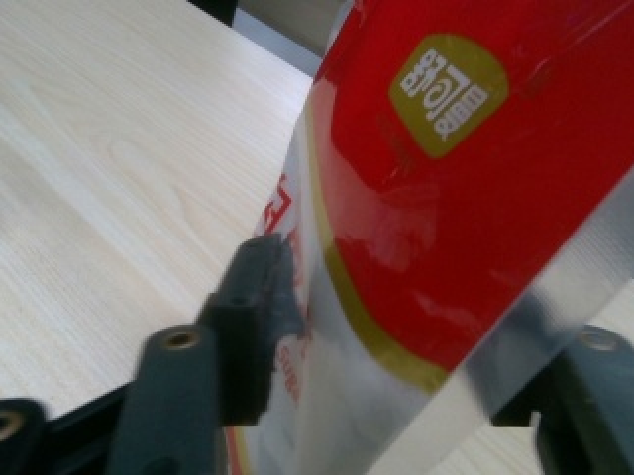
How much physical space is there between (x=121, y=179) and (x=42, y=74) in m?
0.16

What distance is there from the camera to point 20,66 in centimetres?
37.1

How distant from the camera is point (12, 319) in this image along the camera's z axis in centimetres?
19.7

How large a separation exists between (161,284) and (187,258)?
0.090ft

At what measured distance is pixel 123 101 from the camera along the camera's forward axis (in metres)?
0.38

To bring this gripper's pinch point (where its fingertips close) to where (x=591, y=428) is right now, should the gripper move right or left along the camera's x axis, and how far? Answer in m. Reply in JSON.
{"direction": "right", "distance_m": 0.025}

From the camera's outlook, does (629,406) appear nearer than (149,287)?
Yes

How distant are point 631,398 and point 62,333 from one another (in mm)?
217

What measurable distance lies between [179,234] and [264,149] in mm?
154

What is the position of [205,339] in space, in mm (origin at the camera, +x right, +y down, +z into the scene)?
(-18, 16, 69)

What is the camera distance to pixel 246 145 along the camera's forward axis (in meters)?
0.40

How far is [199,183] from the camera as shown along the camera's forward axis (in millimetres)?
327

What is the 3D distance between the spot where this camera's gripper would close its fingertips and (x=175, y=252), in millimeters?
180

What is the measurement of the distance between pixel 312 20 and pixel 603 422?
1995 millimetres

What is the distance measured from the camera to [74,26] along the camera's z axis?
0.47 m

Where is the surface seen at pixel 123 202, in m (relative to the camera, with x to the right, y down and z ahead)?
(-0.127, -0.023, 0.283)

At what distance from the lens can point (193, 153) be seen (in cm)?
35.6

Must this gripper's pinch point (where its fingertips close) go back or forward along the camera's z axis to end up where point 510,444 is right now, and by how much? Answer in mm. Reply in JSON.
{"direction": "forward", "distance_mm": 127}

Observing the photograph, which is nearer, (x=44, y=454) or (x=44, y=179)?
(x=44, y=454)

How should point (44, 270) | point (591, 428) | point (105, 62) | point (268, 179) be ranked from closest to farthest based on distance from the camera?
point (591, 428) → point (44, 270) → point (268, 179) → point (105, 62)

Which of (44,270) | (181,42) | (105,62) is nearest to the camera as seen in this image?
(44,270)

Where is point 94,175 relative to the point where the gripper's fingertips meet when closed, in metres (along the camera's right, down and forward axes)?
(-0.162, -0.049, 0.183)

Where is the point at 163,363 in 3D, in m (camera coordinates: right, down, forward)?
(-0.023, 0.019, 0.064)

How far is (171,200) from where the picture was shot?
302 millimetres

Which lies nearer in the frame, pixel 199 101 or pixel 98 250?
pixel 98 250

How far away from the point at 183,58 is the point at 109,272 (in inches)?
13.96

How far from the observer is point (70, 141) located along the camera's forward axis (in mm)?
315
